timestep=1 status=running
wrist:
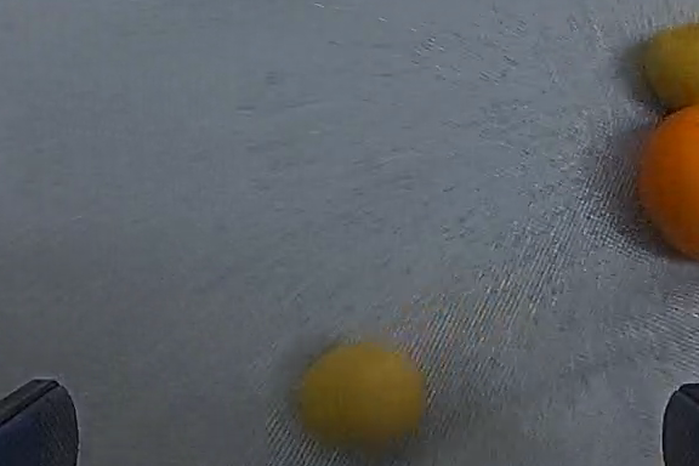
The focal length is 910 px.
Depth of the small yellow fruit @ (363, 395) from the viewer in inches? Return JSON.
{"answer_in": 7.6}

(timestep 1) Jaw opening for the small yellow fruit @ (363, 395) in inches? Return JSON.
{"answer_in": 1.2}

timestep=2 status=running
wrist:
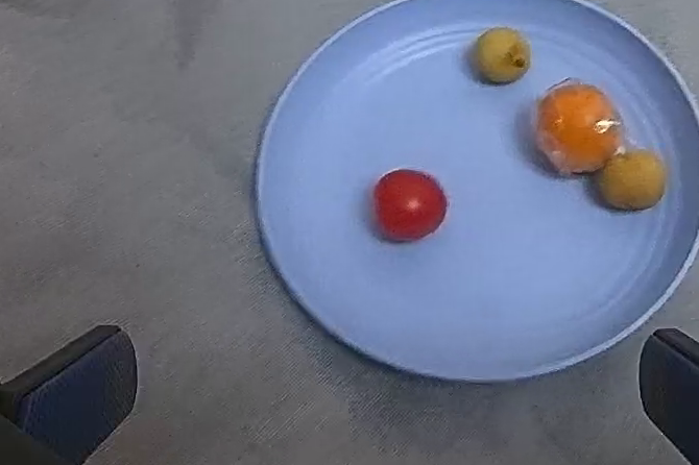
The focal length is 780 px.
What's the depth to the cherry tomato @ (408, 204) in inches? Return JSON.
{"answer_in": 12.9}

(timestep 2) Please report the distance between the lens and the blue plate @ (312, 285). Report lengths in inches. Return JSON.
{"answer_in": 12.5}

